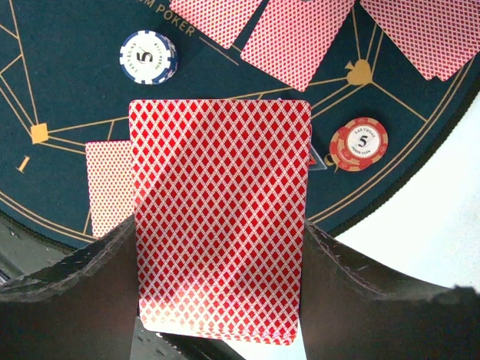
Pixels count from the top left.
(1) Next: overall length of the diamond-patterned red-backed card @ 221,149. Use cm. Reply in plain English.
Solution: At its longest, the diamond-patterned red-backed card @ 221,149 measures roughly 9.2 cm.
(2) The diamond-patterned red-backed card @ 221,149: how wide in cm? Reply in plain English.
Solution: The diamond-patterned red-backed card @ 221,149 is roughly 6.1 cm across.
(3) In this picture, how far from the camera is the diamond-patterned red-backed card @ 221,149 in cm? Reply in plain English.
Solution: The diamond-patterned red-backed card @ 221,149 is at a depth of 11.4 cm.
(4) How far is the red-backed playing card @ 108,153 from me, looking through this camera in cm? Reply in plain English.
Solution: The red-backed playing card @ 108,153 is at a depth of 29.8 cm.
